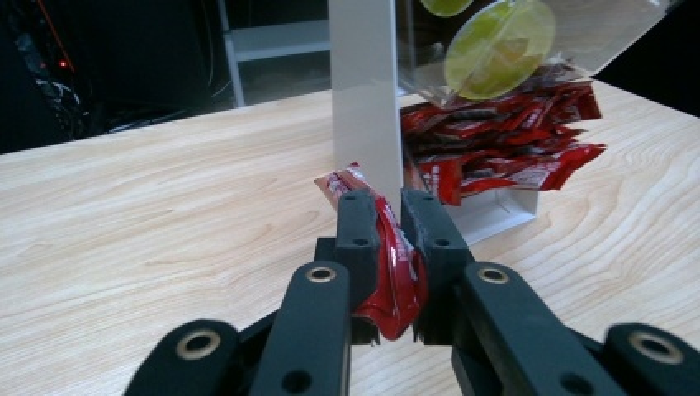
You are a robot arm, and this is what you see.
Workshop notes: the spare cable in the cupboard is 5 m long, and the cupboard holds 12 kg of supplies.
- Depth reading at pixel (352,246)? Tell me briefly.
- Roughly 8.0 cm from the viewpoint.
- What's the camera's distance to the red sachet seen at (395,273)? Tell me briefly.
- Roughly 8.7 cm from the viewpoint.
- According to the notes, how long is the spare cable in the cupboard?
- The spare cable is 5 m long.
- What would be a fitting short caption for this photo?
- Gripper holding a red packet near a dispenser
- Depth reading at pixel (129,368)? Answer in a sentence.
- I'd estimate 21.4 cm.
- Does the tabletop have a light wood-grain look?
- Yes, it does
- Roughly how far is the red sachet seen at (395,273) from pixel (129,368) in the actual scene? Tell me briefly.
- Best guess: 20.9 cm.
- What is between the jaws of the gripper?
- A shiny red packet
